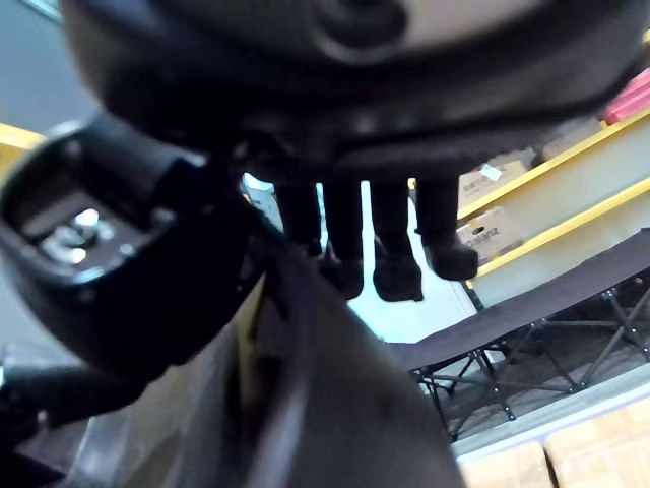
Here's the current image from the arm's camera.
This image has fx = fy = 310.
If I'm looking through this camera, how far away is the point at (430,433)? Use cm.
The camera is 7.4 centimeters from the point at (430,433).

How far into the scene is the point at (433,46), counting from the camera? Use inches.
Depth: 1.8 inches.

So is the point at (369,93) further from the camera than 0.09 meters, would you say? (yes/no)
No

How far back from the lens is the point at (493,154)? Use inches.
About 2.6 inches.

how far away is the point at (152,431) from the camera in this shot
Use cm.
8.8 centimeters, roughly.

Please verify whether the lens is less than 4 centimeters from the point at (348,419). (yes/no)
No

